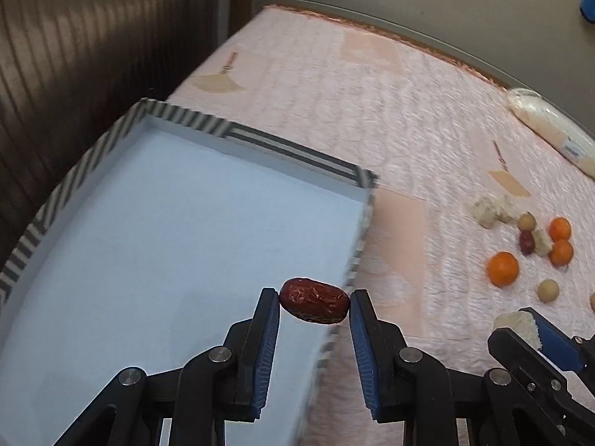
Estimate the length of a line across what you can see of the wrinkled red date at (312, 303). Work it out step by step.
True size ~ 1.6 cm
Opposite edges: (308, 320), (319, 282)
Apparent size = sqrt((319 - 308)**2 + (320 - 282)**2) = 40 px
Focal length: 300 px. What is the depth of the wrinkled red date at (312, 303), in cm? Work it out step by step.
Distance from the camera = focal length * true size / apparent size = 300 * 1.6 / 40 = 12.0 cm
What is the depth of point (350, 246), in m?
0.23
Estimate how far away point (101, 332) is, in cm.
15.7
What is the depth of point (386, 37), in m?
0.49
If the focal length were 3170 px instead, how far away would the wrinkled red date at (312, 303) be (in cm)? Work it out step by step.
Distance from the camera = focal length * true size / apparent size = 3170 * 1.6 / 40 = 126.8 cm
